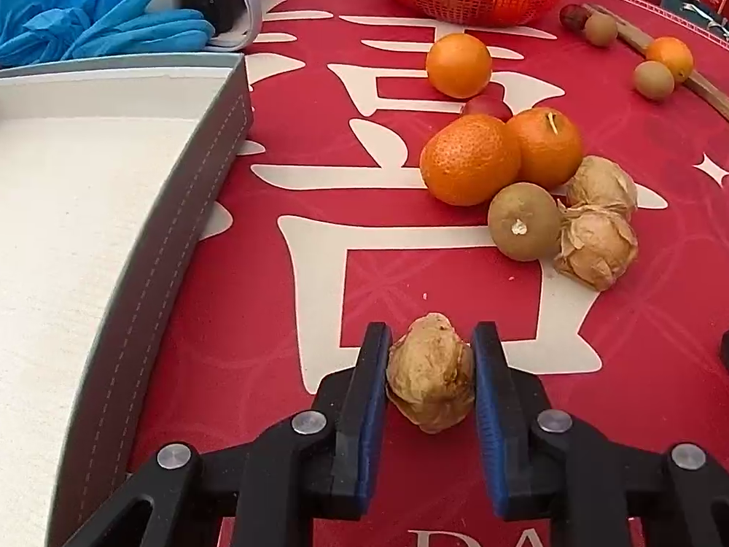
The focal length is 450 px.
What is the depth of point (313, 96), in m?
0.216
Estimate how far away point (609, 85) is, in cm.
26.0
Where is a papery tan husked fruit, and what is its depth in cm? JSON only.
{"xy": [431, 371], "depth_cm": 10.3}
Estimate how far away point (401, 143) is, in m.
0.199
